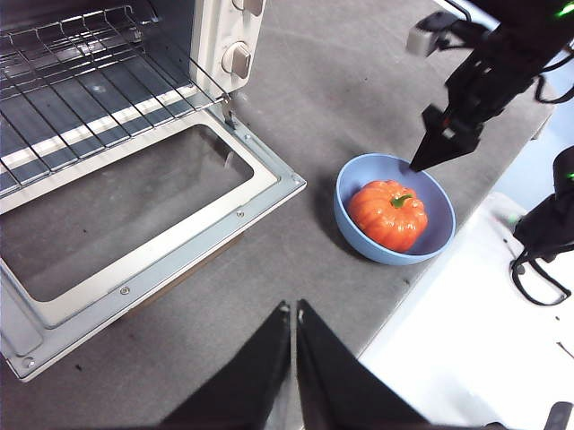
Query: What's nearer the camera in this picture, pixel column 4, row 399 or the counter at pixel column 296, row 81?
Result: Pixel column 4, row 399
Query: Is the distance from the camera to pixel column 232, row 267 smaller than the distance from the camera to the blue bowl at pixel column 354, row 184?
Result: Yes
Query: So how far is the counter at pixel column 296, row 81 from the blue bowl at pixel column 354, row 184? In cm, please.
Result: 21.0 centimetres
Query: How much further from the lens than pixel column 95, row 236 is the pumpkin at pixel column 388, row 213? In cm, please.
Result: 5.8 centimetres
